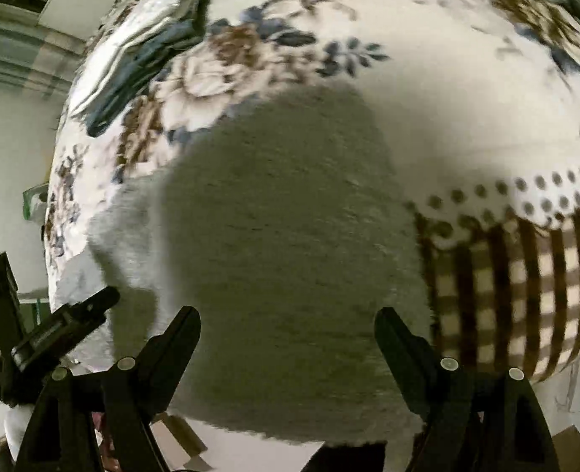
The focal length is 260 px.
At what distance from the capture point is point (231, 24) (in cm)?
26.6

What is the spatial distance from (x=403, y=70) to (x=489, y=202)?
125 millimetres

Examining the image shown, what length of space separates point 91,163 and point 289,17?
456 millimetres

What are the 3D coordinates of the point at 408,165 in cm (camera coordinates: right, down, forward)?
(8.4, -5.0, 16.5)

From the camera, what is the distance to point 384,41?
0.573ft

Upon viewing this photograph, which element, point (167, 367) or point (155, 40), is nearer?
point (167, 367)

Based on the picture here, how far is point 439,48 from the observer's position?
0.501ft

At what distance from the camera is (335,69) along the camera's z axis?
0.194 meters

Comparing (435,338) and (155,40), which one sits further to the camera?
(155,40)

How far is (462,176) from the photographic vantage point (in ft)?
0.482

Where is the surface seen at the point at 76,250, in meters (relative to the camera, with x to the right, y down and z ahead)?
(-0.437, 0.028, 0.396)

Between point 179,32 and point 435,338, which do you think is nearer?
point 435,338

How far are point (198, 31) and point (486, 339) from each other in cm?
50.6

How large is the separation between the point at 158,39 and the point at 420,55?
373 mm

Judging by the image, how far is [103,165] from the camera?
364mm

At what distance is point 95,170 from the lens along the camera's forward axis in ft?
1.249

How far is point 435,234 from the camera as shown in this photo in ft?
0.506
